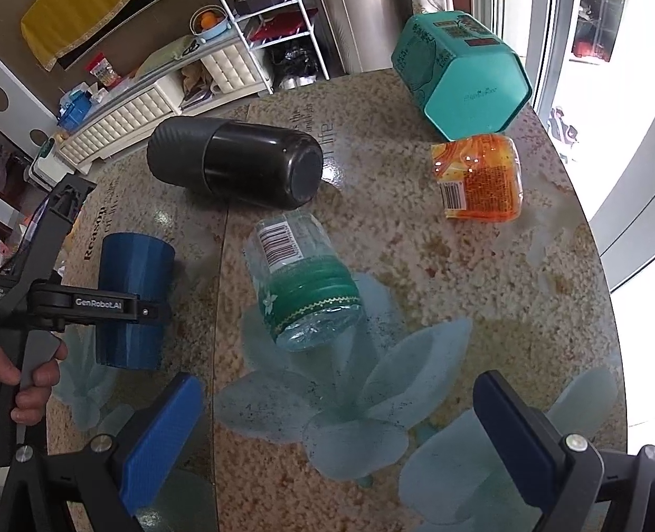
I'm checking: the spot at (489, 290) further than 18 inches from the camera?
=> no
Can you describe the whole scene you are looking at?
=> You are looking down at a brown speckled table with a pale blue-grey flower pattern, and several containers and an orange packet are spread across it. Your dark gripper jaws show at the bottom, and another gripper held by a hand is on the left. Behind the table are white storage racks and baskets, with a bright opening on the right.
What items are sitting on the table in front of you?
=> There is a black cylinder, a dark blue cylinder, a clear plastic container with a green label, an orange packet and a teal hexagonal box.
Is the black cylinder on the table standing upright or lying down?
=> The black cylinder is lying on its side.
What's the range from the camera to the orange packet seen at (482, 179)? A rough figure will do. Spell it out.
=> seven inches
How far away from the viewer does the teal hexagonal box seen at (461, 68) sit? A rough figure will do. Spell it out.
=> eight inches
